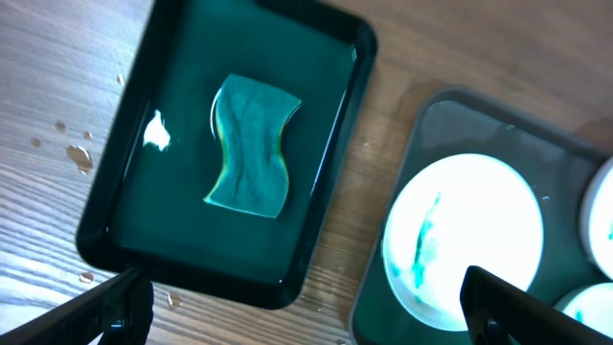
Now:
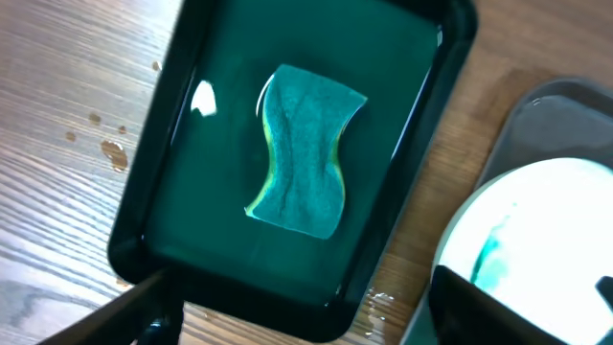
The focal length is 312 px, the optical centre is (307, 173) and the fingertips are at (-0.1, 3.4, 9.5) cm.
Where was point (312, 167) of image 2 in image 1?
[259, 156]
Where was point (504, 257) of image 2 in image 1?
[438, 235]
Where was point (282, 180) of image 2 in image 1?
[234, 169]
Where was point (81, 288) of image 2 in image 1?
[42, 290]
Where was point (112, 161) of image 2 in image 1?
[77, 164]
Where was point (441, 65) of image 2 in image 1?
[356, 75]
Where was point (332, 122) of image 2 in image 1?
[274, 120]
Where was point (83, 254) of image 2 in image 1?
[45, 255]
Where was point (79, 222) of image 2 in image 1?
[42, 223]
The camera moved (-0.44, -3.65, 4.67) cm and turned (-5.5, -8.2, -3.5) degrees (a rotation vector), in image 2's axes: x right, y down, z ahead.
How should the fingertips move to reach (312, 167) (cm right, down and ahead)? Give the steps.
In image 1: (259, 156)
Lens distortion: small
Corrected for the turn = (259, 156) rotated by (5.5, 8.2, 3.5) degrees = (306, 125)
Parallax in y = 125 - 167 = -42 px
Pixels from centre = 125 - 173 = -48 px
Depth = (focal length · move down - pixels from centre · move ahead) / parallax = (312 · (-3.65) - (-48) · 4.67) / (-42) = (-1138.8 - (-224.16)) / (-42) = -914.64 / (-42) = 21.8 cm
Right of the camera = (x - centre x) · depth / focal length = (312 - 307) · 21.8 / 312 = 0.3 cm
Down from the camera = (y - centre y) · depth / focal length = (167 - 173) · 21.8 / 312 = -0.4 cm
Offset = (right, down, depth) - fingertips = (0.3, -0.4, 21.8) - (-0.1, 3.4, 9.5) = (0.4, -3.8, 12.3) cm
Between the fingers? no
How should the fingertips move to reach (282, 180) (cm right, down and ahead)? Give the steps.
In image 1: (234, 169)
Lens distortion: small
Corrected for the turn = (234, 169) rotated by (5.5, 8.2, 3.5) degrees = (281, 136)
Parallax in y = 136 - 180 = -44 px
Pixels from centre = 136 - 173 = -37 px
Depth = (focal length · move down - pixels from centre · move ahead) / parallax = (312 · (-3.65) - (-37) · 4.67) / (-44) = (-1138.8 - (-172.79)) / (-44) = -966.01 / (-44) = 22.0 cm
Right of the camera = (x - centre x) · depth / focal length = (282 - 307) · 22.0 / 312 = -1.8 cm
Down from the camera = (y - centre y) · depth / focal length = (180 - 173) · 22.0 / 312 = 0.5 cm
Offset = (right, down, depth) - fingertips = (-1.8, 0.5, 22.0) - (-0.1, 3.4, 9.5) = (-1.7, -2.9, 12.5) cm
Between the fingers? no
